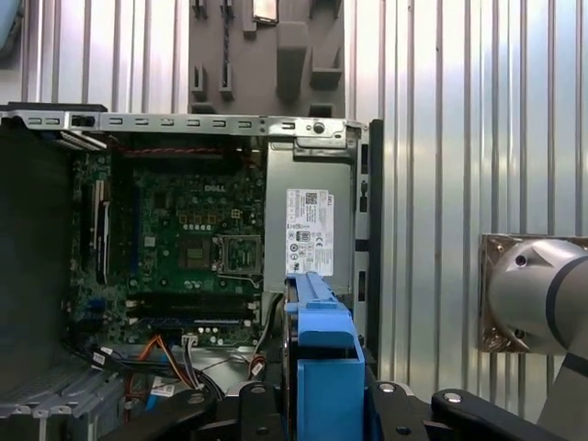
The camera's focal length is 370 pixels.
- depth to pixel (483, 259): 0.49 m
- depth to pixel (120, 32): 0.49 m
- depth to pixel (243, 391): 0.11 m
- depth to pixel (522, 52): 0.50 m
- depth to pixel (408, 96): 0.50 m
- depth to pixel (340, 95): 0.49 m
